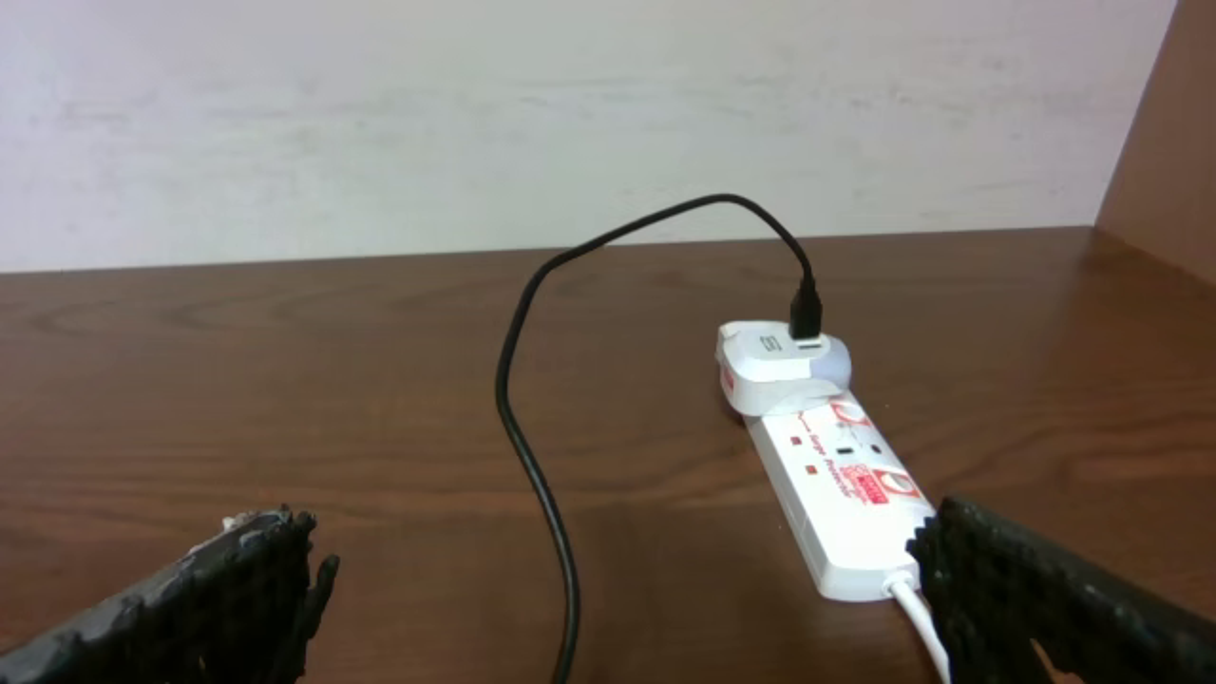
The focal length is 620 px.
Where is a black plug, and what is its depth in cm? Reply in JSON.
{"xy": [804, 306], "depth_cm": 34.2}
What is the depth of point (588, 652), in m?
0.254
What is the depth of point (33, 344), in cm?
49.2
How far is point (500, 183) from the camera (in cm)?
58.7
